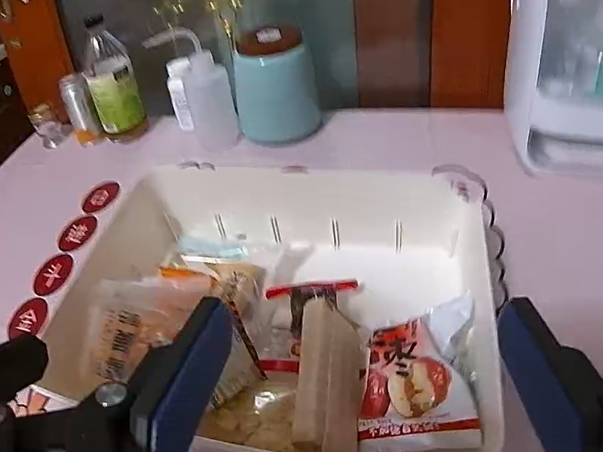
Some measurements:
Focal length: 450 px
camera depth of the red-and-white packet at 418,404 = 25.5cm
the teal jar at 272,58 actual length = 15.3cm
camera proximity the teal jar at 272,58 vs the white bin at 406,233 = the white bin
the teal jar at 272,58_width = 10.1cm
